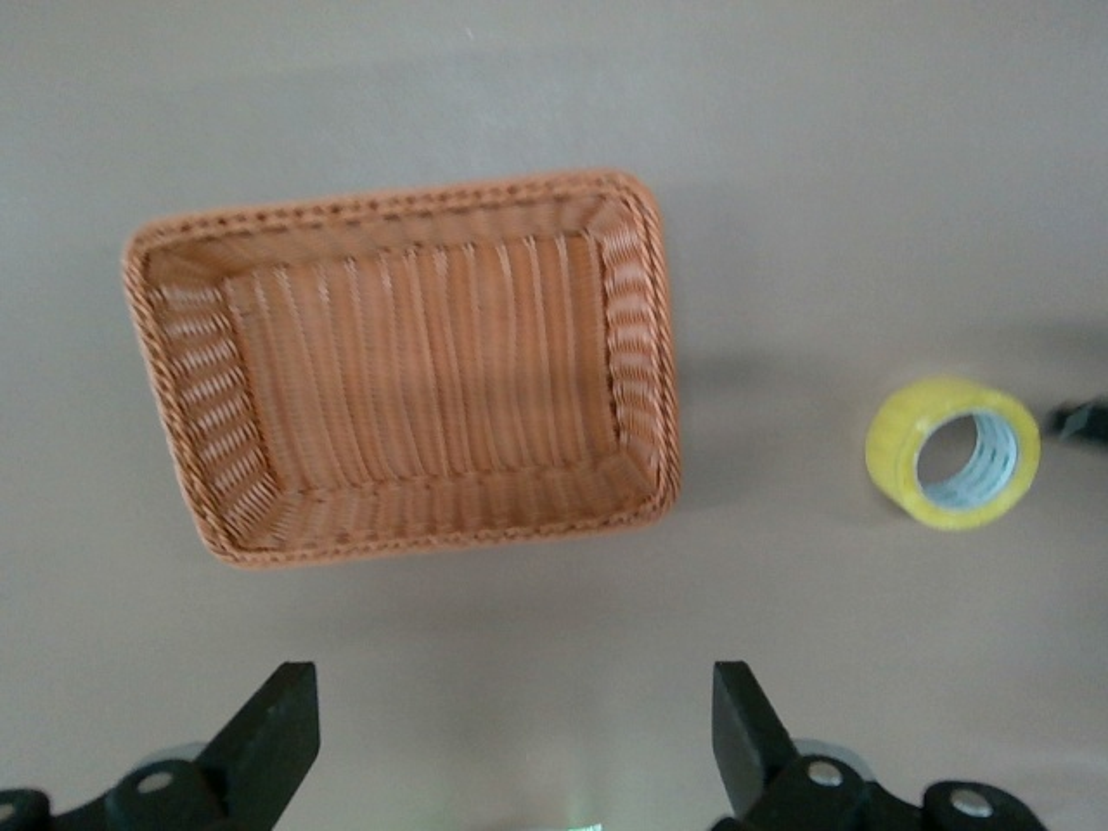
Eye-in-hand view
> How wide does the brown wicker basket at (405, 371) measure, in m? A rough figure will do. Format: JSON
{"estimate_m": 0.24}
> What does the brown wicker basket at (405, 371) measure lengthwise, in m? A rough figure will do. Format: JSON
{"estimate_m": 0.34}
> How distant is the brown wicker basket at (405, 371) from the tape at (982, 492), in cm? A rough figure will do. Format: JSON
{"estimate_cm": 45}
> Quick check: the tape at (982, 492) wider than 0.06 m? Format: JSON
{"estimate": true}
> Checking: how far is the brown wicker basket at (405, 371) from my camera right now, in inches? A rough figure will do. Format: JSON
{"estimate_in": 20}
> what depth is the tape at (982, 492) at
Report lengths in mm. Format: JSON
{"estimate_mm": 515}
